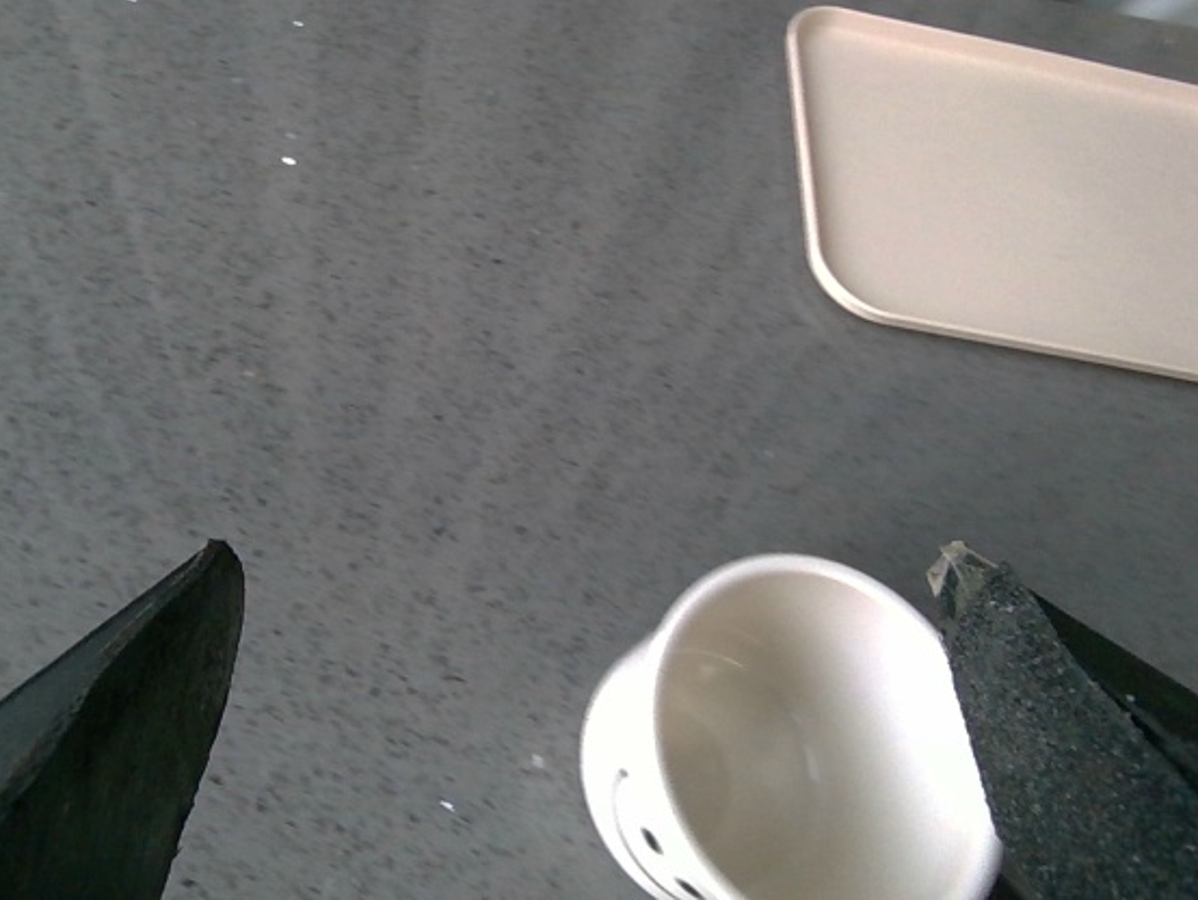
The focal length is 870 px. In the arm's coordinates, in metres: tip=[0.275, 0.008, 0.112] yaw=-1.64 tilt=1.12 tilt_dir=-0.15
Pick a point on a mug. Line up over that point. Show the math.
Mug: at (790, 760)
Where the gripper would land: (411, 815)
Offset right in the picture ≈ 0.124 m
Offset up in the picture ≈ 0.020 m
Picture right, in the arm's axes = (cos(yaw), sin(yaw)) = (cos(-1.64), sin(-1.64)) = (-0.069, -0.998)
Picture up, in the arm's axes = (-sin(yaw), cos(yaw)) = (0.998, -0.069)
Move = offset right × picture right + offset up × picture up = 0.124 × (-0.069, -0.998) + 0.020 × (0.998, -0.069) = (0.011, -0.125) m
New position = tip + move = (0.275, 0.008) + (0.011, -0.125) = (0.286, -0.117) m
Length of the move = √(0.011² + (-0.125)²) = 0.125 m
Lined up to begin with (within 0.02 m)? 0.125 ≥ 0.02, so no
